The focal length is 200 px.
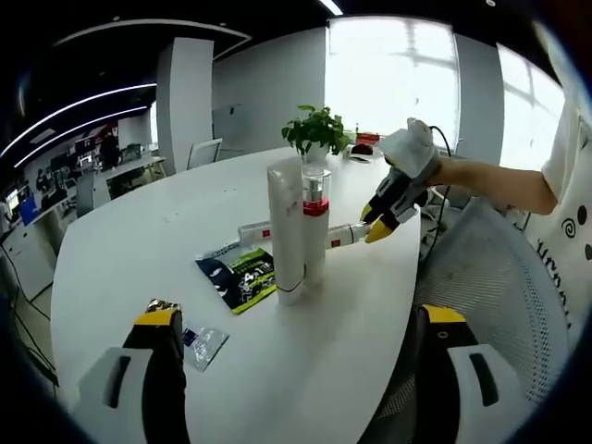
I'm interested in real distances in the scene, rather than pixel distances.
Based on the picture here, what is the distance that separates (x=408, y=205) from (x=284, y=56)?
3.10 metres

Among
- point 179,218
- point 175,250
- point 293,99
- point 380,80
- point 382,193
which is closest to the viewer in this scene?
point 382,193

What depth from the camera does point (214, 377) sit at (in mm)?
147

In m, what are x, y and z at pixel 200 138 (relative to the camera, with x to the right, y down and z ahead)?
(-1.530, -1.274, 2.518)

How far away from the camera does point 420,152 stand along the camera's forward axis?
0.21m

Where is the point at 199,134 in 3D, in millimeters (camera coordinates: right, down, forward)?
(-1532, -1320, 2473)

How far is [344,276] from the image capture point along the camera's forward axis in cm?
30.3

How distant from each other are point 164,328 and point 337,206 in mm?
516

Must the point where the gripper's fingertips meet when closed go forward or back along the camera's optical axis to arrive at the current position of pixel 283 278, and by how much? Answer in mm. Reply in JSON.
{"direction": "forward", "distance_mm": 101}

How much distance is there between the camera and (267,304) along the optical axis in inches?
9.89

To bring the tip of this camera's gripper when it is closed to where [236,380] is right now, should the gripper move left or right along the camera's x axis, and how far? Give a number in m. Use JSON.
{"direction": "left", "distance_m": 0.066}

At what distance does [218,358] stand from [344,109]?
267.3cm

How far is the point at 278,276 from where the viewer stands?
0.741 ft

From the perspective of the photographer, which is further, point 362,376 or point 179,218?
point 179,218

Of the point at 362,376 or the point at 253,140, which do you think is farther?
the point at 253,140

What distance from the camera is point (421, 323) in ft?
0.27

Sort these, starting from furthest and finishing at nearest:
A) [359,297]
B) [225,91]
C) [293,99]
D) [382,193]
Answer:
[225,91], [293,99], [382,193], [359,297]

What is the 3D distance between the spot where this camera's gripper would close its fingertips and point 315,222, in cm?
11.9

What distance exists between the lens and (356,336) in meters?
0.20

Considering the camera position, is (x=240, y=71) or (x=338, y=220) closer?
(x=338, y=220)

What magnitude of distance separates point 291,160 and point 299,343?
0.20 m

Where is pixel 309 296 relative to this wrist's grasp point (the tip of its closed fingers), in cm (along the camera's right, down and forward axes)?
(1.6, 5.7, 14.2)

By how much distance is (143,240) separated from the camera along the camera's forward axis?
1.198 feet

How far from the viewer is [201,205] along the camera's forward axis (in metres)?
0.54

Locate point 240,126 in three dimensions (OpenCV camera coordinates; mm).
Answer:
(-1032, -1633, 2959)

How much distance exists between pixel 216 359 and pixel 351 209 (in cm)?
47.1

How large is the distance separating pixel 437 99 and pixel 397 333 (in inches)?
101.66
